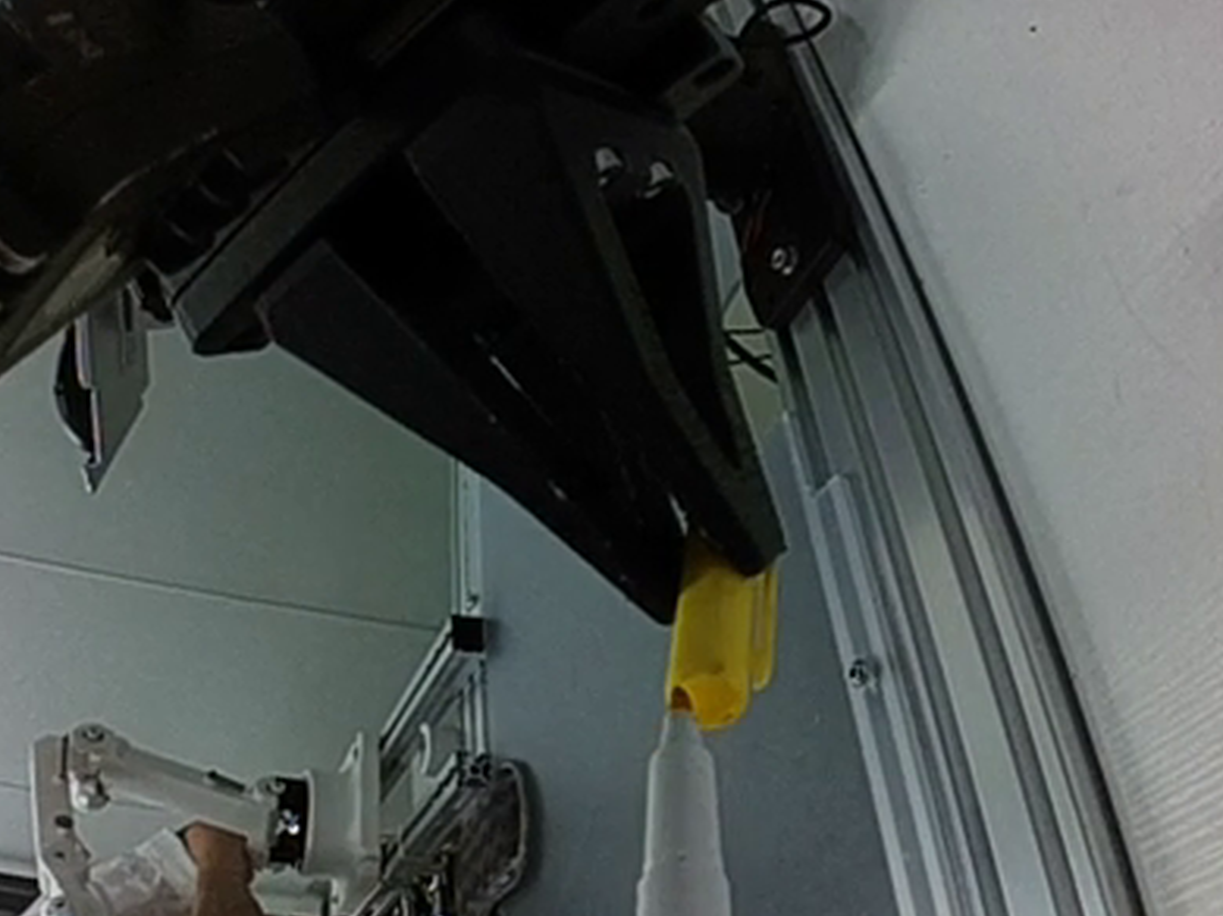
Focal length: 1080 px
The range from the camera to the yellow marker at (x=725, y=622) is 15 centimetres.
